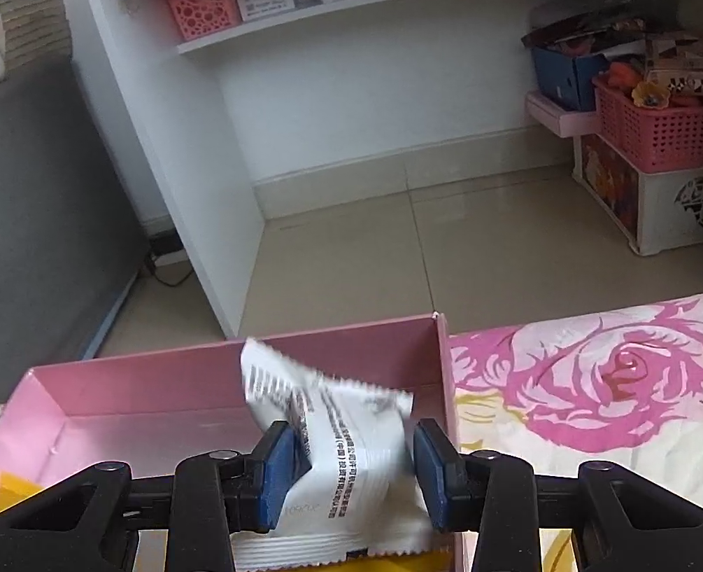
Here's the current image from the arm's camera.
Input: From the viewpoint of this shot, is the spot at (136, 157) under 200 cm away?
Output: Yes
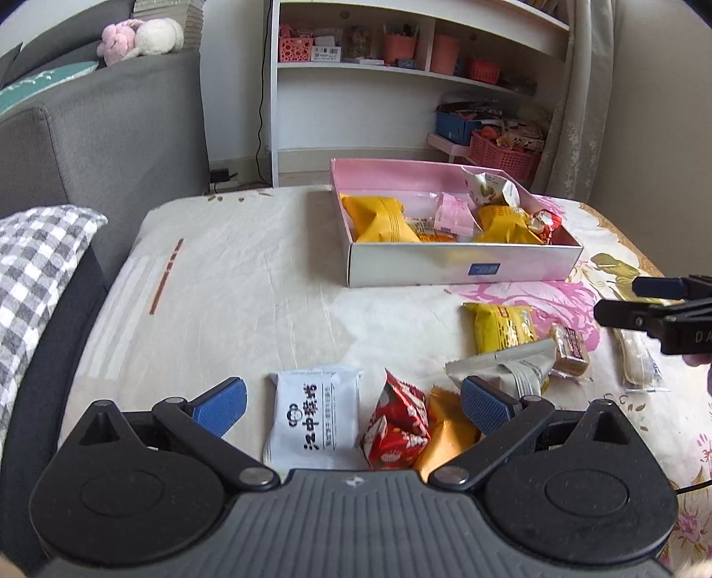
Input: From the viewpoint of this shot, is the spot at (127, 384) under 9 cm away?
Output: No
